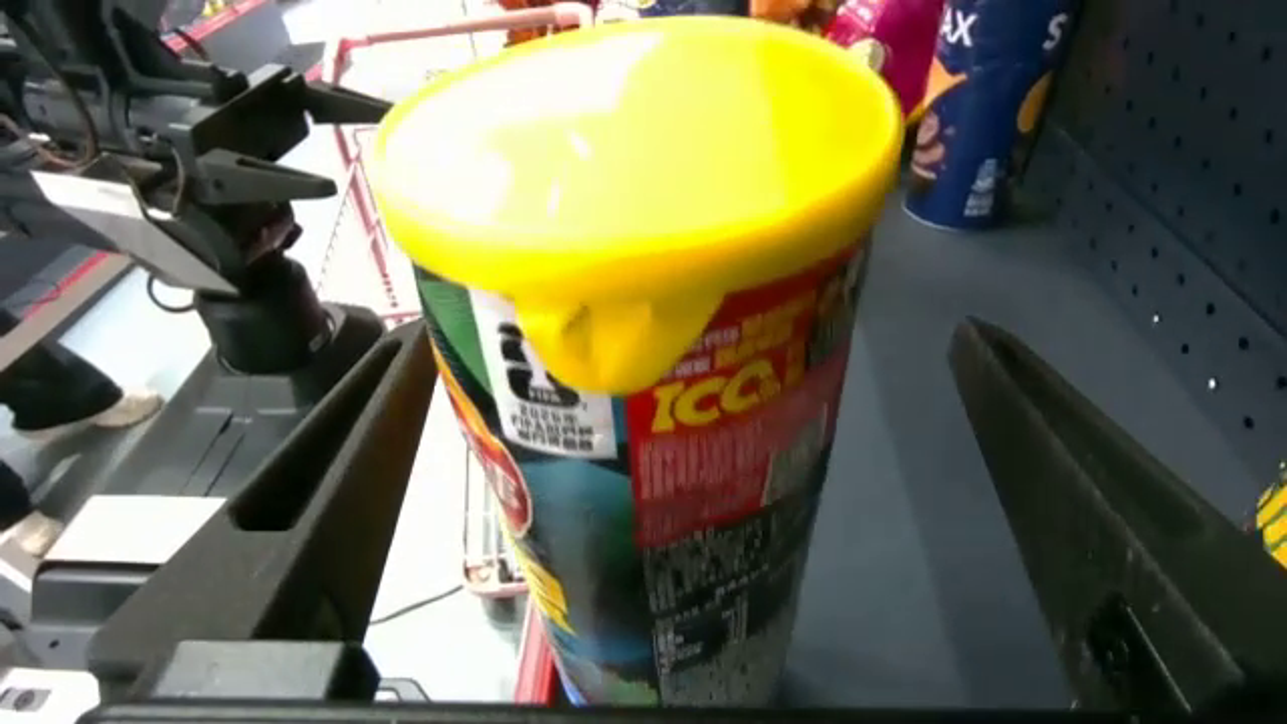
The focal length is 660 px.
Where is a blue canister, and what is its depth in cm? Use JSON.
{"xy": [1002, 37], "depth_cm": 34.1}
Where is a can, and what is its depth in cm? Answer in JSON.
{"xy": [636, 429], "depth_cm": 8.4}
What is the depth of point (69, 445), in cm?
162.4
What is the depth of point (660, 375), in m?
0.078
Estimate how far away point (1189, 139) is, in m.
0.337
